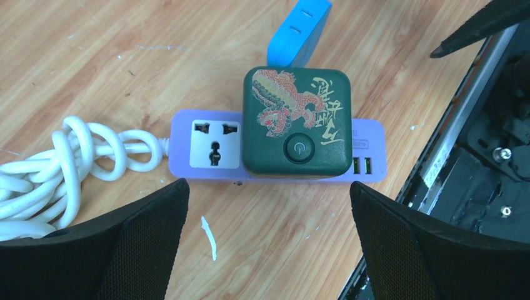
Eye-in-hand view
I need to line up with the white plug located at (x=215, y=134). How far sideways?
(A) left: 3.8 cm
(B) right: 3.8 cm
(A) left: 3.8 cm
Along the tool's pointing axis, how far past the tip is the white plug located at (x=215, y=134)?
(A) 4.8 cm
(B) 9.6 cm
(A) 4.8 cm
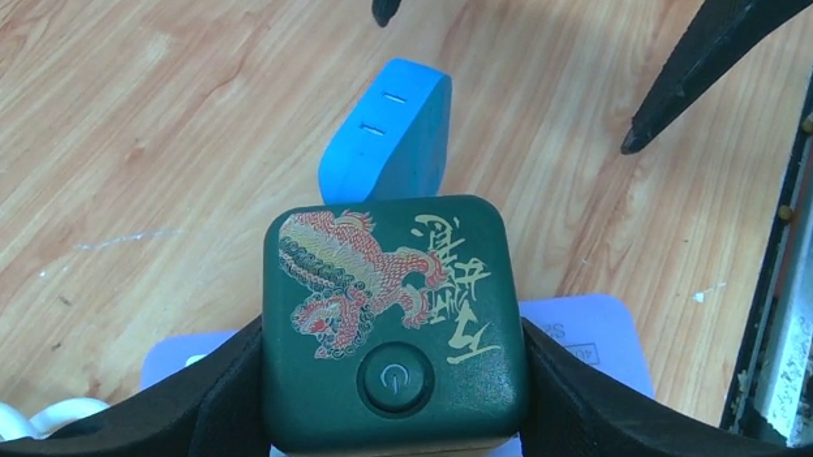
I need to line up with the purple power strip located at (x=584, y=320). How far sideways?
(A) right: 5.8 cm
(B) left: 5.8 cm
(A) right: 5.8 cm
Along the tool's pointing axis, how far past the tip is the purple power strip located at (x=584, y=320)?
2.0 cm.
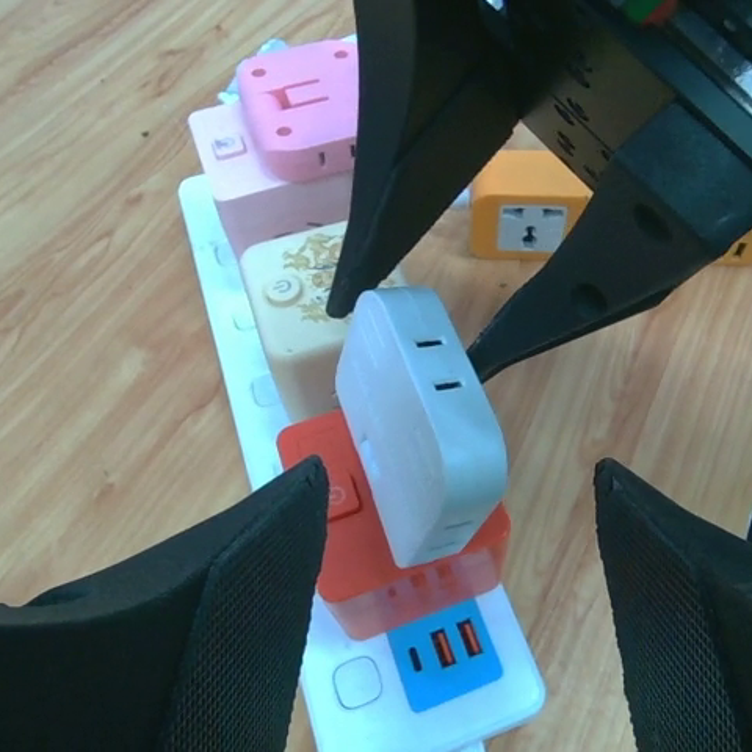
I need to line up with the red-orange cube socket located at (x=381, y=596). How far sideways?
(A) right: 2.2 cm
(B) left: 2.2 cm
(B) left: 2.2 cm
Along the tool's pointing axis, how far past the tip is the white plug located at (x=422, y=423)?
1.0 cm.
